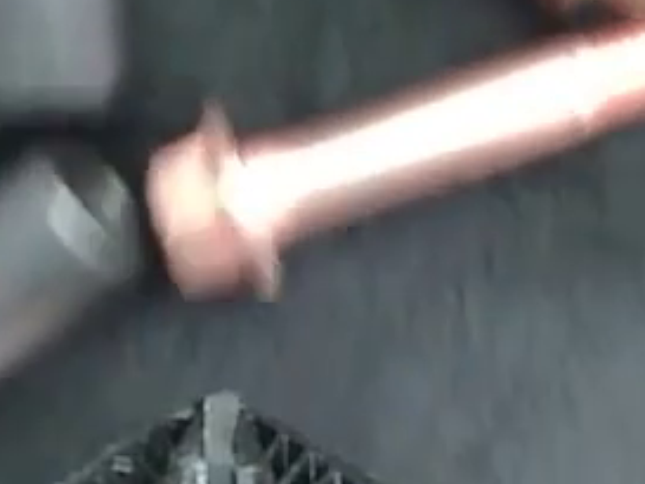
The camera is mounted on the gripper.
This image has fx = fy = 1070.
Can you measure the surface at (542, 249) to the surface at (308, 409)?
Approx. 3.5 centimetres.
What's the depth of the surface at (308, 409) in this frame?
Approx. 13.4 centimetres.
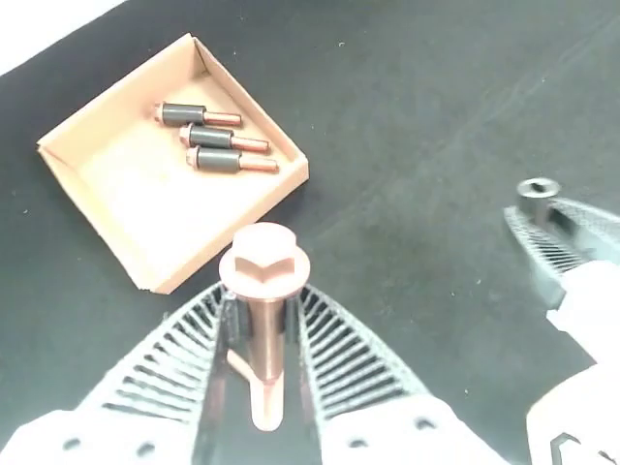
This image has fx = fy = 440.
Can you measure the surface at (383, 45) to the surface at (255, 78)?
Approx. 13.0 centimetres.
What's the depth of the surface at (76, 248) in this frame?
Approx. 37.8 centimetres.
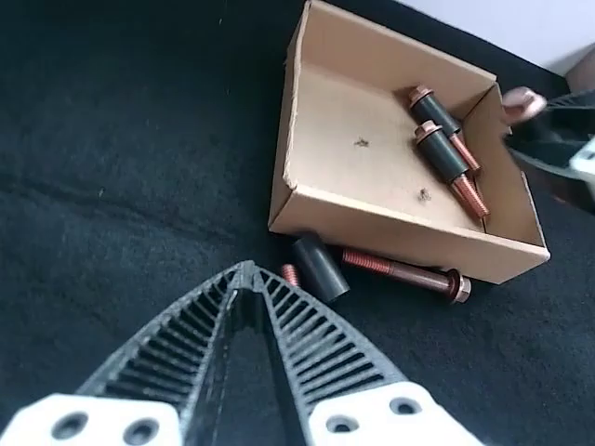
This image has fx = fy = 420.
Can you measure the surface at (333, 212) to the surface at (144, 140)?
Approx. 12.0 centimetres.
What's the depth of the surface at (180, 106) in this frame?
Approx. 27.8 centimetres.
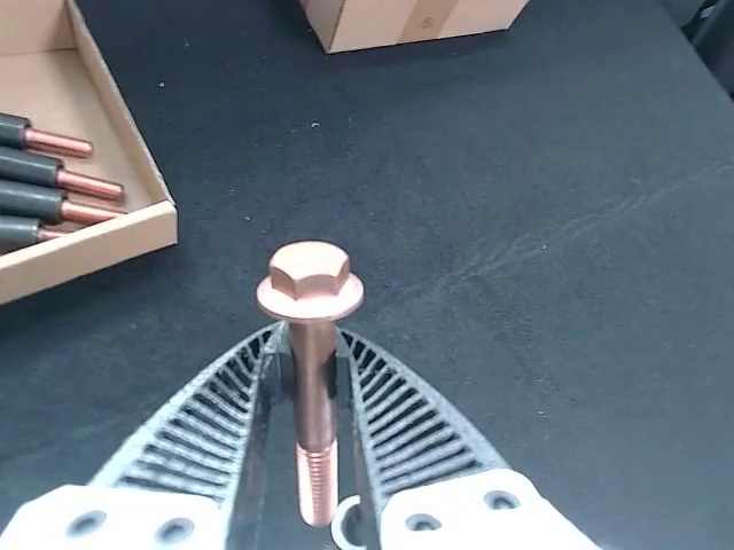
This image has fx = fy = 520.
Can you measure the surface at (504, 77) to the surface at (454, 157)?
Approx. 11.7 centimetres.
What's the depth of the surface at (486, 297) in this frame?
Approx. 35.4 centimetres.
